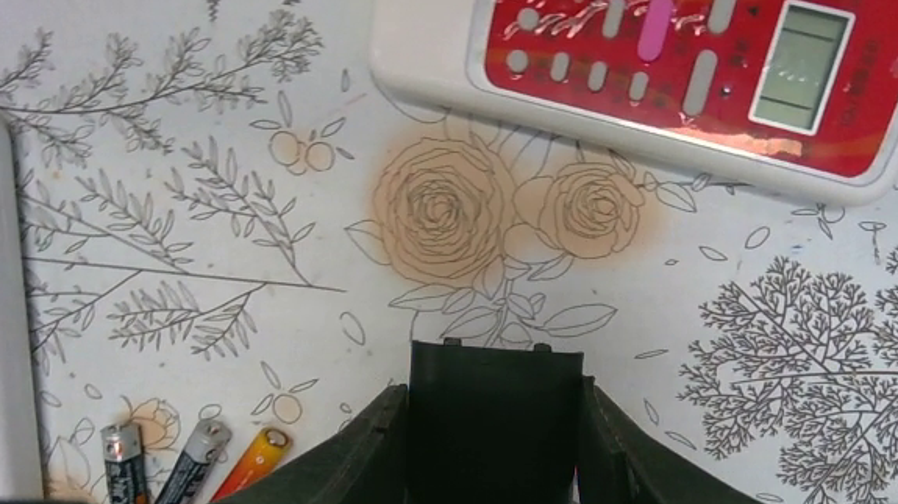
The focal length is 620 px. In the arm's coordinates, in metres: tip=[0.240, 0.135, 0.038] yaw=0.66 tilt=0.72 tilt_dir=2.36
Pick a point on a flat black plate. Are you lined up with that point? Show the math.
Flat black plate: pixel (491, 493)
Where the gripper would land, going straight down: (494, 400)
Offset right in the picture ~ 0.001 m
Offset up in the picture ~ -0.018 m
Picture right, in the arm's axes = (cos(yaw), sin(yaw)) = (cos(0.66), sin(0.66)) = (0.790, 0.613)
Picture up, in the arm's axes = (-sin(yaw), cos(yaw)) = (-0.613, 0.790)
Move = offset right * picture right + offset up * picture up = 0.001 * (0.790, 0.613) + (-0.018) * (-0.613, 0.790) = (0.012, -0.014) m
Goal = tip + move = (0.240, 0.135) + (0.012, -0.014) = (0.252, 0.121) m
Distance to move = sqrt(0.012**2 + (-0.014)**2) = 0.018 m
Lined up (within 0.02 m)? 0.018 < 0.02, so yes
